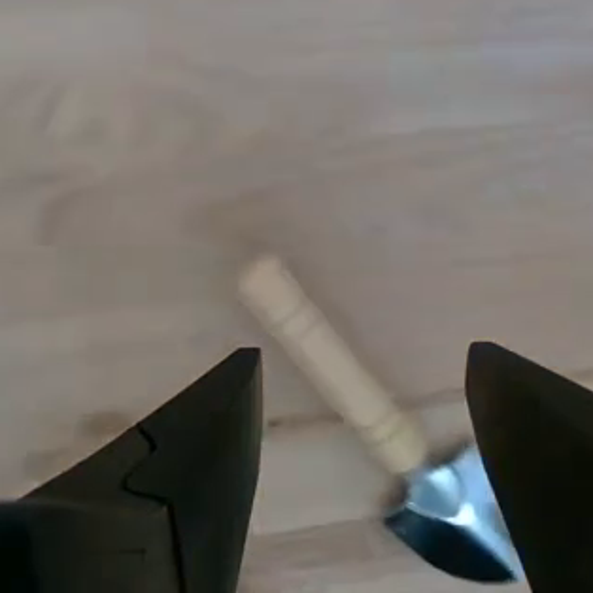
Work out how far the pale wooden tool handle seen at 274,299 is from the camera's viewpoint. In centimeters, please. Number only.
21.6

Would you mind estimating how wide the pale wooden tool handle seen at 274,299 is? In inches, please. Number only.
0.7

